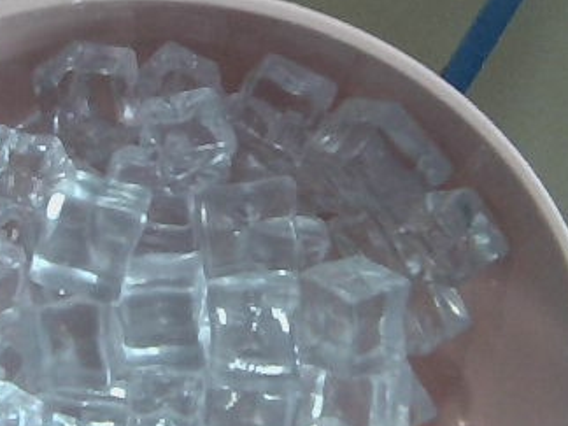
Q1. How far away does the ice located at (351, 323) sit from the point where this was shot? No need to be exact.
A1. The camera is 8 in from the ice located at (351, 323).

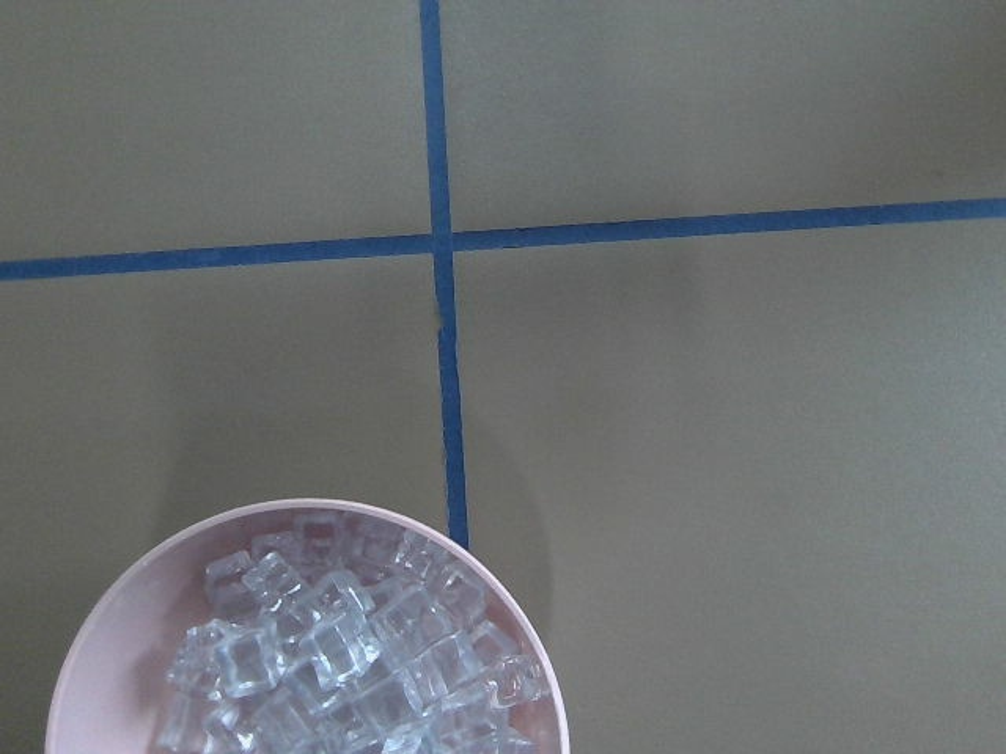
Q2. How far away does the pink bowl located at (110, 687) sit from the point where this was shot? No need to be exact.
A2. The camera is 12 in from the pink bowl located at (110, 687).

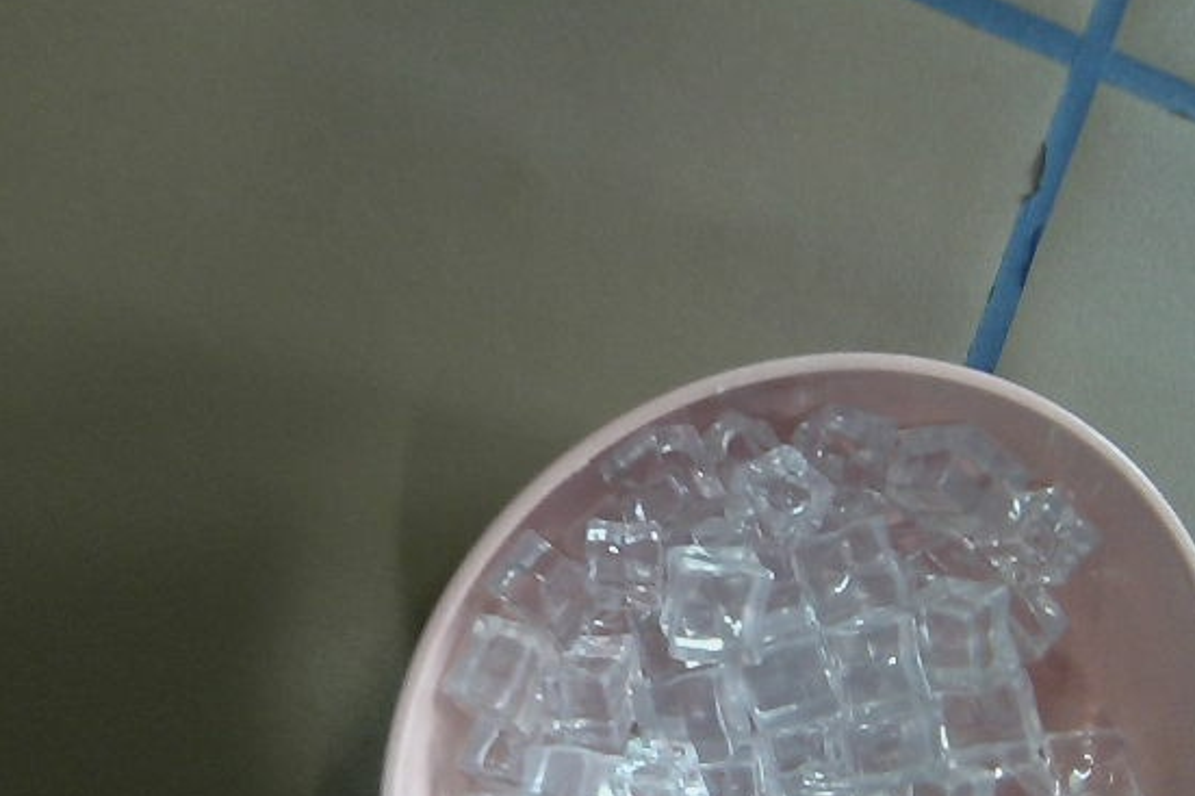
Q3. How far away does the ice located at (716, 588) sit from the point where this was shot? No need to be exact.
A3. The camera is 10 in from the ice located at (716, 588).

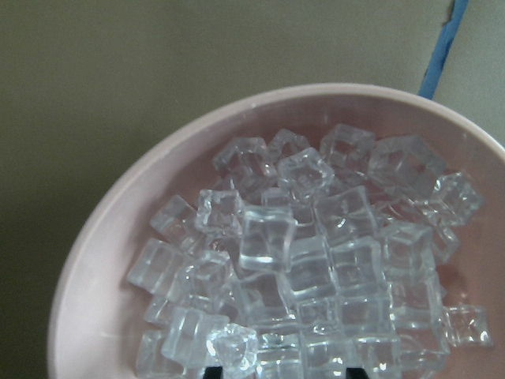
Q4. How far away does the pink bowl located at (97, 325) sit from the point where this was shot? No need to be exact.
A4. The camera is 6 in from the pink bowl located at (97, 325).

